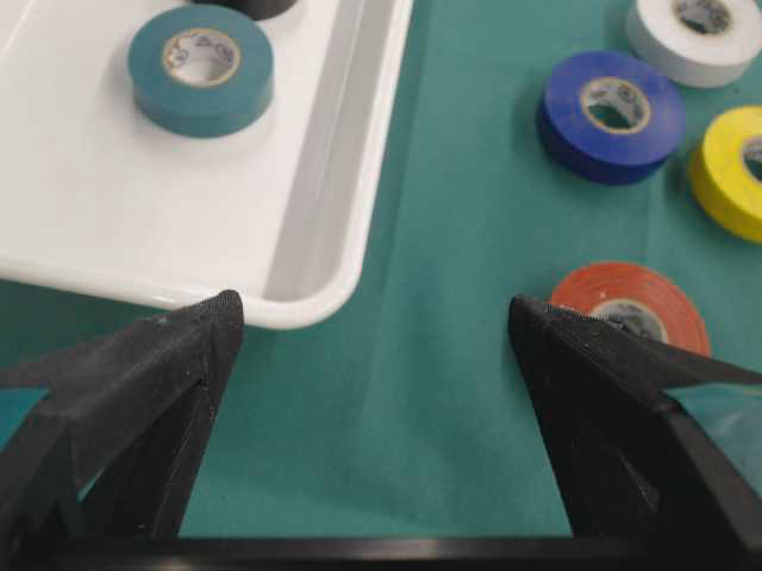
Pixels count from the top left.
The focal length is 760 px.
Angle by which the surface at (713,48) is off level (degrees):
1
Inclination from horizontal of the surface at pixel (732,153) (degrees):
1
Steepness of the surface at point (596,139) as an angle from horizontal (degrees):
2
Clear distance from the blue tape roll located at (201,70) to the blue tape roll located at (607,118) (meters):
0.136
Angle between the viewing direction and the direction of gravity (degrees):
27
